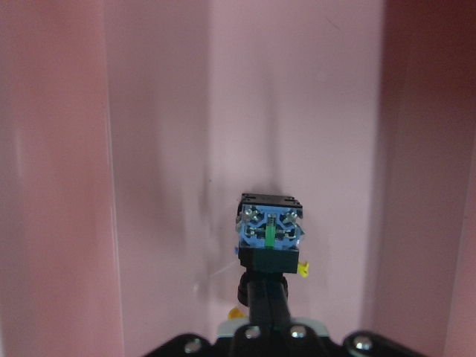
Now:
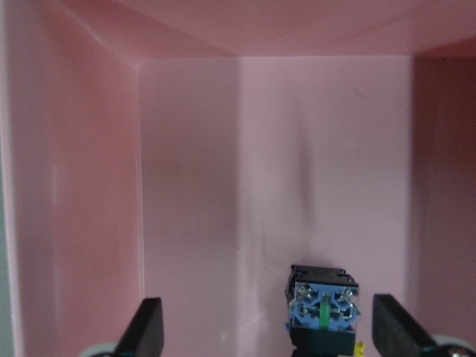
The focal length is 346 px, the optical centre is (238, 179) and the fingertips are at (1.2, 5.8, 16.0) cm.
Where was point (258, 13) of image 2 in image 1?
out of view
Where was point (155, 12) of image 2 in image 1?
out of view
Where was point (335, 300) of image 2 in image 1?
[281, 222]
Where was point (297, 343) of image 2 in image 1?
[245, 264]
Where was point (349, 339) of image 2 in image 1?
[293, 257]
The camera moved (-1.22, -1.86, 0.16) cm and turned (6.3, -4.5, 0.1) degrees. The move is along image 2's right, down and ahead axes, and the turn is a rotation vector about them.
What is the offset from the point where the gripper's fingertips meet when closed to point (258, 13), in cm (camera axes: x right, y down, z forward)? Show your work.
Same point in image 1: out of view, so can't triangulate
Depth ≈ 16.0 cm
Right of the camera = (x - centre x) · depth / focal length = (258 - 238) · 16.0 / 346 = 0.9 cm
Down from the camera = (y - centre y) · depth / focal length = (13 - 179) · 16.0 / 346 = -7.7 cm
Offset = (right, down, depth) - fingertips = (0.9, -7.7, 16.0) - (1.2, 5.8, 16.0) = (-0.3, -13.5, 0.0) cm
If I closed now, would that point be between the fingertips? no
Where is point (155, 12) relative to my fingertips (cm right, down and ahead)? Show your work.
Same point in image 1: out of view, so can't triangulate
Depth ≈ 15.4 cm
Right of the camera = (x - centre x) · depth / focal length = (155 - 238) · 15.4 / 346 = -3.7 cm
Down from the camera = (y - centre y) · depth / focal length = (12 - 179) · 15.4 / 346 = -7.4 cm
Offset = (right, down, depth) - fingertips = (-3.7, -7.4, 15.4) - (1.2, 5.8, 16.0) = (-4.9, -13.2, -0.6) cm
If I closed now, would that point be between the fingertips? no
